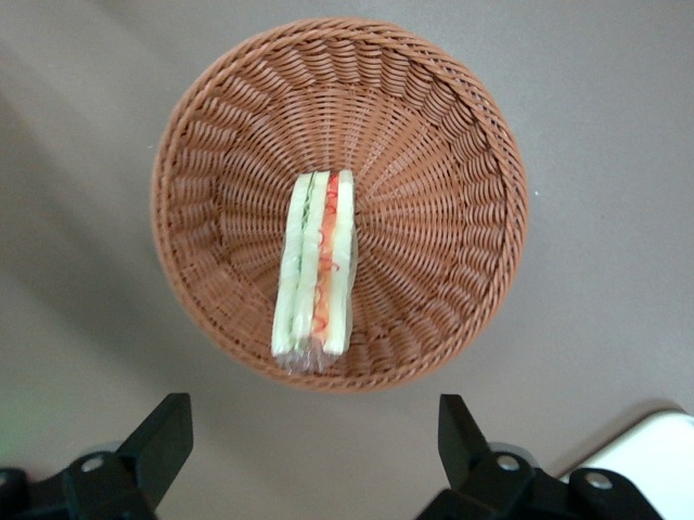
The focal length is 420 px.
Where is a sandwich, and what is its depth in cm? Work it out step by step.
Position in the image: (316, 272)
Opposite edges: (279, 267), (355, 273)
Span in the image = sqrt((355 - 279)^2 + (273 - 267)^2) = 76 px
True span: about 5.4 cm
Distance from the camera = focal length * true span / span in the image = 420 * 5.4 / 76 = 29.8 cm
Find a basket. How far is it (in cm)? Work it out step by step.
Position in the image: (457, 164)
Opposite edges: (171, 118), (507, 290)
Span in the image = sqrt((507 - 171)^2 + (290 - 118)^2) = 377 px
True span: about 28.7 cm
Distance from the camera = focal length * true span / span in the image = 420 * 28.7 / 377 = 32.0 cm
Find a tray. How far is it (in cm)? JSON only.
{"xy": [657, 455], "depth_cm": 42.2}
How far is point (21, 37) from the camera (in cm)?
35.4
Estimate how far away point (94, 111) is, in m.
0.367
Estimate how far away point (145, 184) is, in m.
0.382
